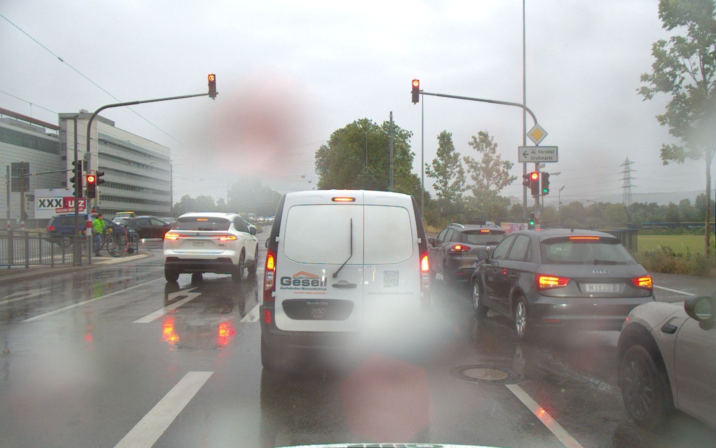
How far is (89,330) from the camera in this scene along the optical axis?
22369mm

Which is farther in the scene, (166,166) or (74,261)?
(74,261)

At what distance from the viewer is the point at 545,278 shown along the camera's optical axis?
24.3ft

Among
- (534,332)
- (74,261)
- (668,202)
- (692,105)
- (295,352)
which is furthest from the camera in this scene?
(668,202)

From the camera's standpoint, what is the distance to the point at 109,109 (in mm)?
22868

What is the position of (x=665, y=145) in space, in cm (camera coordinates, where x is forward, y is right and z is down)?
(1803, 903, -214)

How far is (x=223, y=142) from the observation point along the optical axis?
14087 mm

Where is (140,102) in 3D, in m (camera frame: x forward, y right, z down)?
(22.78, -8.45, -4.24)

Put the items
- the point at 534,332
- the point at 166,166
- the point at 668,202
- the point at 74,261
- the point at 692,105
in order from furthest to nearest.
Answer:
the point at 668,202 → the point at 74,261 → the point at 692,105 → the point at 166,166 → the point at 534,332

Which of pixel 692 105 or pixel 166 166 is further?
pixel 692 105

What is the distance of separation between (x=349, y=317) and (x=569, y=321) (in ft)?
9.94

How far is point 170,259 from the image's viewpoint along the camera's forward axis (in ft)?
46.3

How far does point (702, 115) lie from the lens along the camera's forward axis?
1653 cm

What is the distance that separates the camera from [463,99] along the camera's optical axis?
23442 mm

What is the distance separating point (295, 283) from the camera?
5779 millimetres

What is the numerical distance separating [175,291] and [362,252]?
380 inches

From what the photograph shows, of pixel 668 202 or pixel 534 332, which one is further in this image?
pixel 668 202

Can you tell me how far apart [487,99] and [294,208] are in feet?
62.1

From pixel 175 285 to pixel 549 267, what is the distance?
955 cm

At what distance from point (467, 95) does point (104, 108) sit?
13.9m

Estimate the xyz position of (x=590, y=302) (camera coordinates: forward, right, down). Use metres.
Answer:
(7.24, 2.73, 0.94)

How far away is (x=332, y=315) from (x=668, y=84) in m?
15.1

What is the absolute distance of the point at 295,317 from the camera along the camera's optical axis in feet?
18.5
